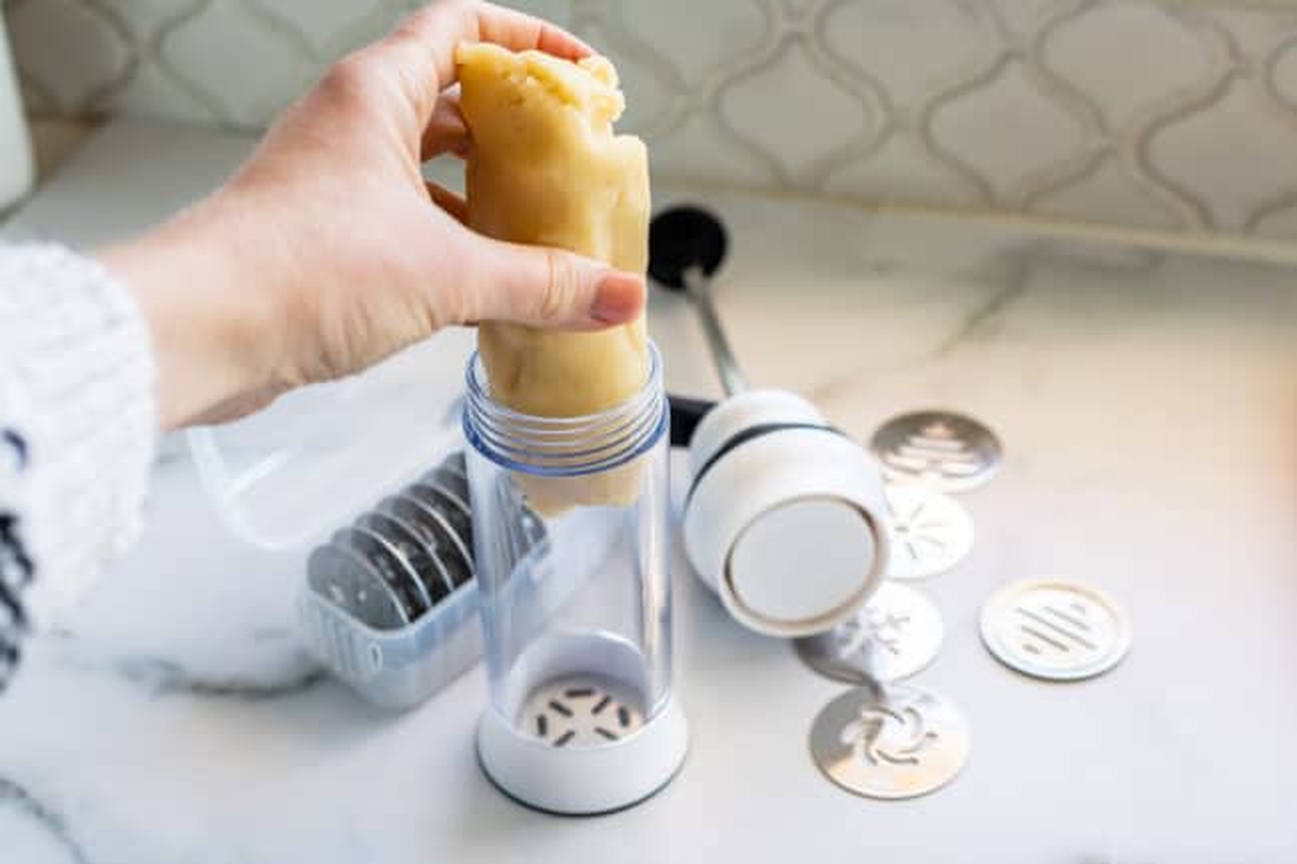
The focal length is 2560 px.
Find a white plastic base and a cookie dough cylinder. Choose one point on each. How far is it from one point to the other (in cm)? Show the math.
White plastic base: at (583, 765), depth: about 77.4 cm
Cookie dough cylinder: at (557, 208), depth: about 70.4 cm
Offset across the image: about 16.2 cm
Depth offset = 77.4 - 70.4 = 7.0 cm
Straight-line distance = sqrt(offset across the image^2 + depth offset^2) = sqrt(16.2^2 + 7.0^2) = 17.6 cm
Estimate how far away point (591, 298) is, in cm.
70.6
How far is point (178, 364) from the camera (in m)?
0.653
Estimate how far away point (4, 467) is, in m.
0.611
